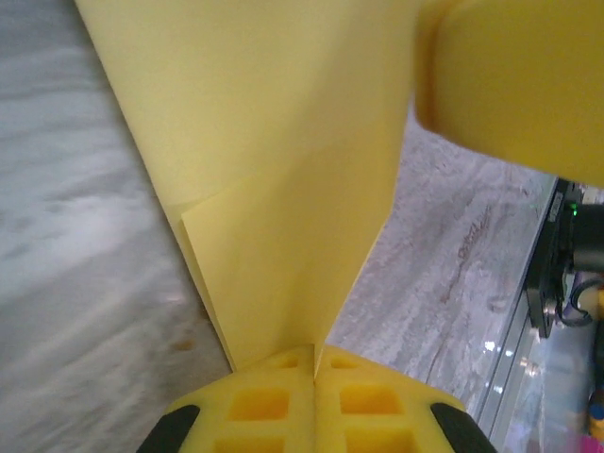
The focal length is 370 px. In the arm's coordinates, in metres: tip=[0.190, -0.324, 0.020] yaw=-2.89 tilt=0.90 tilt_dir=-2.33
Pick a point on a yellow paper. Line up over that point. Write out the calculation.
Yellow paper: at (265, 108)
Where the gripper would land: (289, 358)
Offset right in the image ≈ -0.019 m
Offset up in the image ≈ 0.060 m
Image right, in the arm's axes = (cos(yaw), sin(yaw)) = (cos(-2.89), sin(-2.89)) = (-0.969, -0.249)
Image up, in the arm's axes = (-sin(yaw), cos(yaw)) = (0.249, -0.969)
Move = offset right * image right + offset up * image up = -0.019 * (-0.969, -0.249) + 0.060 * (0.249, -0.969) = (0.033, -0.053) m
Goal = tip + move = (0.190, -0.324) + (0.033, -0.053) = (0.223, -0.377) m
Distance to move = sqrt(0.033^2 + (-0.053)^2) = 0.062 m
Lined up to begin with (within 0.02 m)? 0.062 >= 0.02, so no
